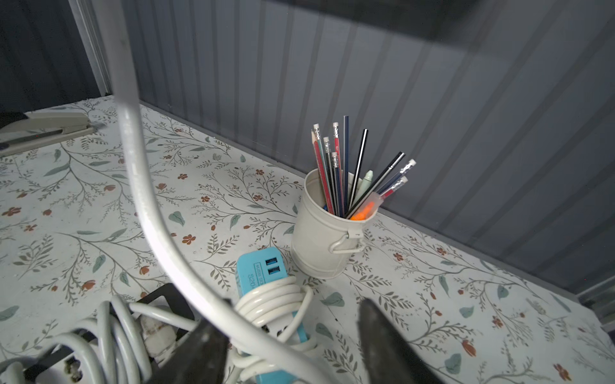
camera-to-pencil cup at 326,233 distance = 242 mm
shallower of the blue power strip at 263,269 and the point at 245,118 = the blue power strip at 263,269
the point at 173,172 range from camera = 404 mm
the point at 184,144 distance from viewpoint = 477 mm
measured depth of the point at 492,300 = 321 mm
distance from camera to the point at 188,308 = 212 mm
